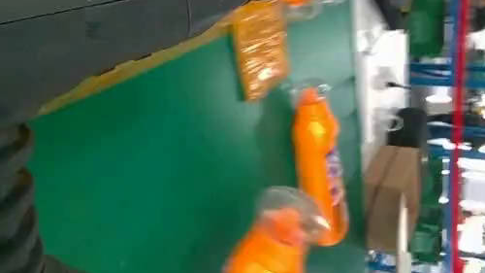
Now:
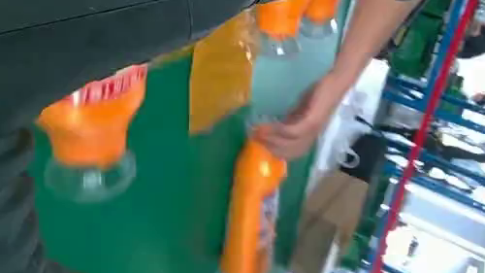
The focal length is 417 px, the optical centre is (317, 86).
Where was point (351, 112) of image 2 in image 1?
[382, 80]
